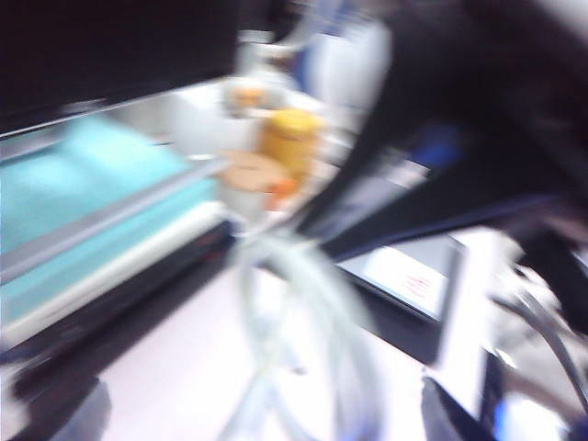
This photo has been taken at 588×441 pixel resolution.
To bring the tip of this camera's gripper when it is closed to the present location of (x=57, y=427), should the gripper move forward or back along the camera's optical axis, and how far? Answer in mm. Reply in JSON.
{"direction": "back", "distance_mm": 18}

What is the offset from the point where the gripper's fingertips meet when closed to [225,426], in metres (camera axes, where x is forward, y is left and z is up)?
(0.259, 0.055, -0.136)

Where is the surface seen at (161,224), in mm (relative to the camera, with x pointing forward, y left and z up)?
(418, 141, -3)

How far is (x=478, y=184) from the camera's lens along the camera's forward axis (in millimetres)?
115

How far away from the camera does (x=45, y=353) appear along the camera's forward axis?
31.2cm

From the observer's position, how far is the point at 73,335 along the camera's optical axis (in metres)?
0.331

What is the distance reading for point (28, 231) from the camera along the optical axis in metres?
0.333

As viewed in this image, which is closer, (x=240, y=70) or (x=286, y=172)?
(x=240, y=70)

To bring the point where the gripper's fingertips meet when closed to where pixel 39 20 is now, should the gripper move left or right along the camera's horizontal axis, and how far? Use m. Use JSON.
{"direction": "left", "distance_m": 0.164}

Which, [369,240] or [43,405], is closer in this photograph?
[369,240]

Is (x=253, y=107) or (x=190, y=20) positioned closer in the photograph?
(x=190, y=20)

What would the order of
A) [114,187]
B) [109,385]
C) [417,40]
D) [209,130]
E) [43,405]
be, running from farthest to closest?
[209,130] > [114,187] > [109,385] > [43,405] > [417,40]

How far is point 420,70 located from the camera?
0.118 metres

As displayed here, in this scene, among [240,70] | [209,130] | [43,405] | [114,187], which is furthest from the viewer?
[209,130]

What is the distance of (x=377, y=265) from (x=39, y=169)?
1.332ft

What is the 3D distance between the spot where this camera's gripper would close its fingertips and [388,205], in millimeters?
63

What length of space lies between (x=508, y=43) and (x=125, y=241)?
1.141ft

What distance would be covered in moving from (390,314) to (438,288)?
0.290 feet

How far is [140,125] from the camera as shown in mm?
666

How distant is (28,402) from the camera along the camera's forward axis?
0.976ft

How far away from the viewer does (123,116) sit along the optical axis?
632 mm

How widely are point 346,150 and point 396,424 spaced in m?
0.361

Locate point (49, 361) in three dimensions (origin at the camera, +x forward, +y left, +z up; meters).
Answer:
(0.312, 0.188, -0.104)

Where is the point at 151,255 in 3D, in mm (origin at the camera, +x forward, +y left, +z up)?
(408, 147, -33)

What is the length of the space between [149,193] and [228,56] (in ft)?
0.656

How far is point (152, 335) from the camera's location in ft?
1.324

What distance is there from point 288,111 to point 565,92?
54.8 cm
